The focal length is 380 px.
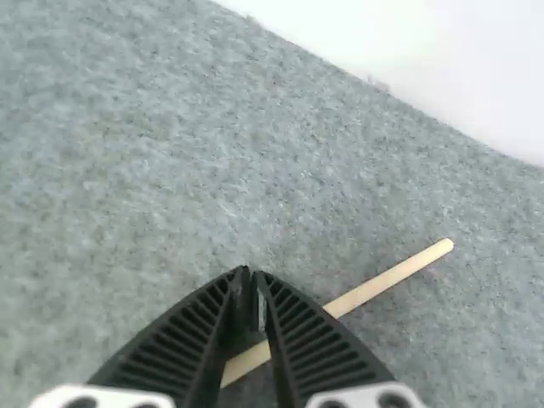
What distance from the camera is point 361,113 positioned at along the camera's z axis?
19.9 cm

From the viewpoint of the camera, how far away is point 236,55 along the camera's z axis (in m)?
0.193

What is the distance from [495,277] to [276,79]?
0.138 metres

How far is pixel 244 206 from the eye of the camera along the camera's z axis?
0.156 meters

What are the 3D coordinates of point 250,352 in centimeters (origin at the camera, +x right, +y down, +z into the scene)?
(-0.5, 4.7, 12.2)

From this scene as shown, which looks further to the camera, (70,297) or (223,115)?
(223,115)

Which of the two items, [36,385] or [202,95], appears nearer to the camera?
[36,385]

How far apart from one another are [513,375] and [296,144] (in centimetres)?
13.2

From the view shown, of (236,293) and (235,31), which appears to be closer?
(236,293)

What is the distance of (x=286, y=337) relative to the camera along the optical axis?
94 mm

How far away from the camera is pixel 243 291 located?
0.119m

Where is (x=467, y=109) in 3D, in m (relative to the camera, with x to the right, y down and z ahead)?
(0.113, -0.054, 0.220)

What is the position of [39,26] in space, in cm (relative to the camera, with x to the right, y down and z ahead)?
(-9.9, -7.7, 16.8)

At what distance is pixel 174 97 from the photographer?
6.73 inches

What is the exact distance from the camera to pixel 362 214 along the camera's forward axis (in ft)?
0.559

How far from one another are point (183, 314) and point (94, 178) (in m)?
0.072

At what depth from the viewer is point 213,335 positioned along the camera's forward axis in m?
0.095

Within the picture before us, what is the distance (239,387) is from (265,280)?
0.033m

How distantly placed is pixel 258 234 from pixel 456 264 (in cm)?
9.1

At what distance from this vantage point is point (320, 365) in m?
0.084

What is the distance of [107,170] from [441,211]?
0.490 ft
